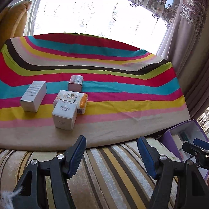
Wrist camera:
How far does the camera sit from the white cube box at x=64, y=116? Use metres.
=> 0.160 m, roughly.
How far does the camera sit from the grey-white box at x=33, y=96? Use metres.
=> 0.182 m, roughly.
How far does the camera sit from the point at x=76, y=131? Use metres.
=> 0.188 m, roughly.
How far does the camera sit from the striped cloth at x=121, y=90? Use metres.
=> 0.341 m, roughly.
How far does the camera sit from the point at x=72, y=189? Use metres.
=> 0.085 m, roughly.
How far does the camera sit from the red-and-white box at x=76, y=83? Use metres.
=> 0.257 m, roughly.
